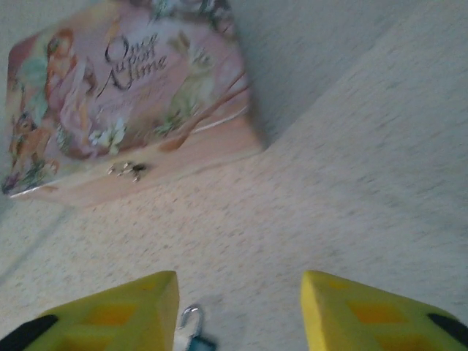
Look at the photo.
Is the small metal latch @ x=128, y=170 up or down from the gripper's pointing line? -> down
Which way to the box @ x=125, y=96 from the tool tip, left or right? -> left
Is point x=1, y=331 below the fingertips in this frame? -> Yes.
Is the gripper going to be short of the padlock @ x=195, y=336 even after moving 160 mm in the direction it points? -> No.
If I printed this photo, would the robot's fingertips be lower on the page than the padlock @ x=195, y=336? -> No.
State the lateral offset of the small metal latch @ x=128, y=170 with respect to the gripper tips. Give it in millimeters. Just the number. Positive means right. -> -96
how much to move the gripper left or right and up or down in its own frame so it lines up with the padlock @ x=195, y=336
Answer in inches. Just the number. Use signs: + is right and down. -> (-1.5, 6.8)
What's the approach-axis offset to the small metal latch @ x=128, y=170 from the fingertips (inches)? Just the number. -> 6.2
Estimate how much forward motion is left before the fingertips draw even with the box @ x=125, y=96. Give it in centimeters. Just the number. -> 18.2
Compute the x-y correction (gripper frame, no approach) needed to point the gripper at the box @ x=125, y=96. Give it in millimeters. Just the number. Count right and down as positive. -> (-97, -27)
